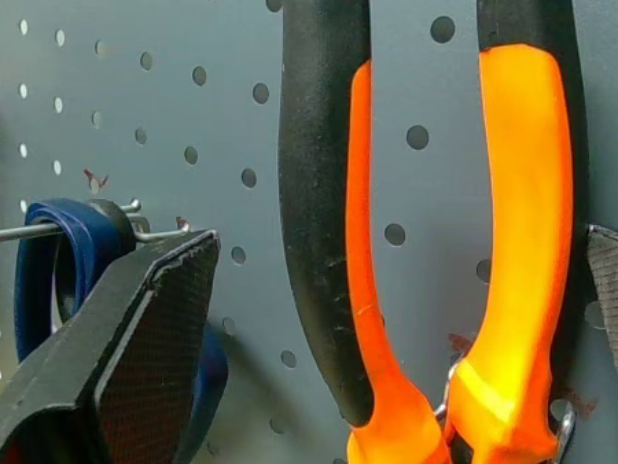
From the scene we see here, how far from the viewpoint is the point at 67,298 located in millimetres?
166

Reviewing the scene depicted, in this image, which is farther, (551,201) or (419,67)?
(419,67)

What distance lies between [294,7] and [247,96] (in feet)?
0.26

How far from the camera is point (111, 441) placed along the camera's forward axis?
0.07m

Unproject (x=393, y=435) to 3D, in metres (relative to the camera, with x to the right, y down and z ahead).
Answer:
(0.015, 0.035, 0.094)

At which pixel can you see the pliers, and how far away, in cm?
(528, 217), 9.3 cm

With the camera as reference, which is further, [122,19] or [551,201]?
[122,19]

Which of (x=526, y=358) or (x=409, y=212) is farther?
(x=409, y=212)

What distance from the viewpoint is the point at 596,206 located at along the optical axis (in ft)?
0.35

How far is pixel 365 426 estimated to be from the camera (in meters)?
0.09

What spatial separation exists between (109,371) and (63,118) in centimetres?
17.0

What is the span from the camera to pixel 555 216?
9.0 cm

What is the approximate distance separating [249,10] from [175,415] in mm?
110

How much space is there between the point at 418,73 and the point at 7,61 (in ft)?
0.59

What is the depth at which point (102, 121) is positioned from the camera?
0.639 feet

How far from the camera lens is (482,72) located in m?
0.09

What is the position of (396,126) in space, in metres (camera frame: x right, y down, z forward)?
(0.021, -0.025, 0.129)

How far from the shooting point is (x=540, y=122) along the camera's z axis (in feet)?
0.28
